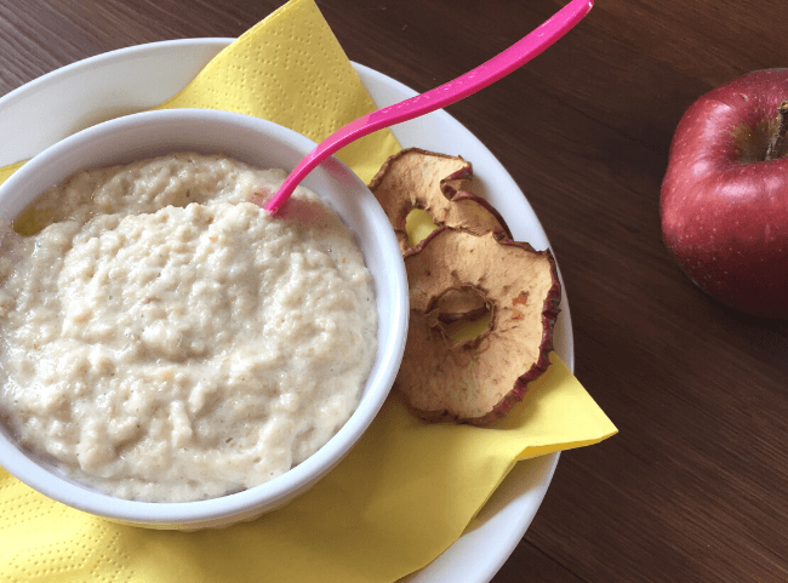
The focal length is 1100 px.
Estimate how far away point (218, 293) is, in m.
0.302
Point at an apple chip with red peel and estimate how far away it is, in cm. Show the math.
Pixel: (504, 338)
Edges: (454, 418), (500, 232)
Size in pixels = √((500 − 454)² + (418 − 232)²) = 192 px
Physical size ≈ 5.8 cm
Depth = focal length × physical size / size in pixels = 1100 × 5.8 / 192 = 33.2 cm
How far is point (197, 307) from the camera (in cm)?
30.0
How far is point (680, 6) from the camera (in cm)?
39.8
